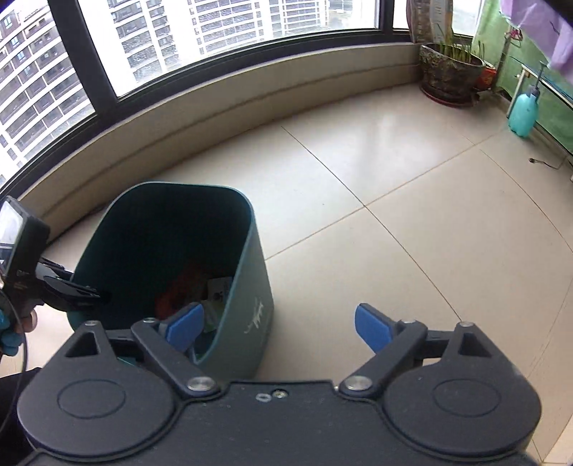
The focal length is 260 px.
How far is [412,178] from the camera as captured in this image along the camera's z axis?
588 mm

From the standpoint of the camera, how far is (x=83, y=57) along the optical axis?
41.3cm

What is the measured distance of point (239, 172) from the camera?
25.89 inches

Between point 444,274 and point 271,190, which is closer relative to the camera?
point 444,274

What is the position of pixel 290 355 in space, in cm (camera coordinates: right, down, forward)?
(2.9, 17.0, 41.8)

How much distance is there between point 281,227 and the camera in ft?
1.820

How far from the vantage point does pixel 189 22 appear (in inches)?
20.43

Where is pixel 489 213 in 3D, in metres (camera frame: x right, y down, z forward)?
(0.528, -0.092, 0.507)

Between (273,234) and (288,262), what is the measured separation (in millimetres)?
70

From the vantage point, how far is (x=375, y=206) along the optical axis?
55.5 cm

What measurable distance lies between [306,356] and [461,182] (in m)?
0.575

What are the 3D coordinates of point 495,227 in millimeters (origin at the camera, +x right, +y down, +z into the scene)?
(528, -56, 485)

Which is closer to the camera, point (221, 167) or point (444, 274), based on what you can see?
point (444, 274)

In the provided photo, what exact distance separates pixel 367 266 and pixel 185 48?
72.5 centimetres

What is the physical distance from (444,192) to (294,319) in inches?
18.52

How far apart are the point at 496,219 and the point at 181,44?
0.933 m

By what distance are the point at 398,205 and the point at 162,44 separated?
2.402 ft

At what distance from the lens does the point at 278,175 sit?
2.085 feet

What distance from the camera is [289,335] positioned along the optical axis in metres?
0.437

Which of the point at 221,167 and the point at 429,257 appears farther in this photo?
the point at 221,167

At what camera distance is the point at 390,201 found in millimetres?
559
